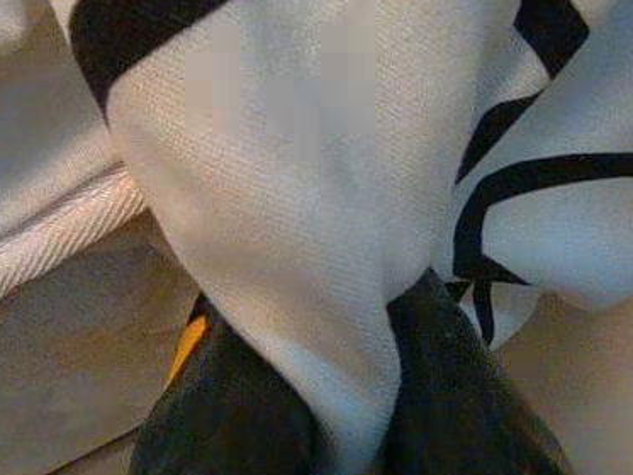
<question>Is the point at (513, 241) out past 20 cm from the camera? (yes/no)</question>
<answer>No</answer>
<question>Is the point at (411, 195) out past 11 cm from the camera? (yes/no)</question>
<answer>No</answer>
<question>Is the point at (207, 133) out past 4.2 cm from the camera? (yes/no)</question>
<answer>Yes</answer>
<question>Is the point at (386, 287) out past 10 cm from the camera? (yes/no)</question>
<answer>No</answer>
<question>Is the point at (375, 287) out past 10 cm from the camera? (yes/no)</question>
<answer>No</answer>
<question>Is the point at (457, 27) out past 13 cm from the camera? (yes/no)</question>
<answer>No</answer>
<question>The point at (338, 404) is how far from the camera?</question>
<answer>About 6.4 cm</answer>
